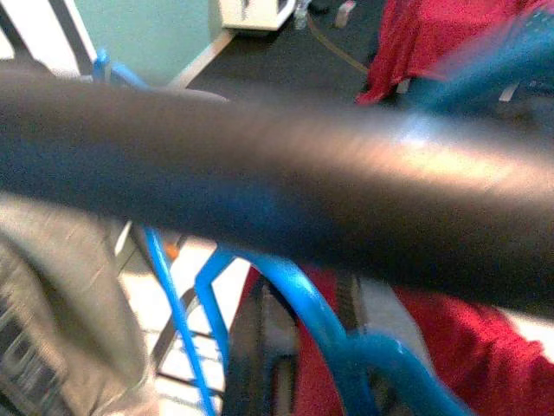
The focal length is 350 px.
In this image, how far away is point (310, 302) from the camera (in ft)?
0.241

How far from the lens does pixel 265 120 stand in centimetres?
5.5

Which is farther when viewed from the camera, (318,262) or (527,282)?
(318,262)

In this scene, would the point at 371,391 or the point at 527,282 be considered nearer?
the point at 527,282

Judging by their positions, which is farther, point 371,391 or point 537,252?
point 371,391

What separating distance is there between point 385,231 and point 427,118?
0.023m

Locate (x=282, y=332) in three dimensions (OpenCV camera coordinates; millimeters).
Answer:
(1, 28, 76)

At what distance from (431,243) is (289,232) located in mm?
26

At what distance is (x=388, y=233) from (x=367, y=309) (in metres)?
0.022

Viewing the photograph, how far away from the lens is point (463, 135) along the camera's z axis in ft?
0.211

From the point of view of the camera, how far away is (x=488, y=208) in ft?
0.214

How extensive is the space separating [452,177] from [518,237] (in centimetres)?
1.6

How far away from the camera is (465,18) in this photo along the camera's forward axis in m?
1.045

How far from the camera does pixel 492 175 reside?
0.204 ft

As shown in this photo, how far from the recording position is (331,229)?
62 mm

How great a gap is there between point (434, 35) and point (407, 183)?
1.240 meters

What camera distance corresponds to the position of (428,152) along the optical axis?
64mm

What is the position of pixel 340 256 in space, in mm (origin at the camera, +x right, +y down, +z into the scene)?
(12, 10, 66)

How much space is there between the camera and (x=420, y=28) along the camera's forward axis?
108.9cm

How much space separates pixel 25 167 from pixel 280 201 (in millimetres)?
41

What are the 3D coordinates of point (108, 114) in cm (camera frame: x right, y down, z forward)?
(-2.5, -1.3, 5.2)
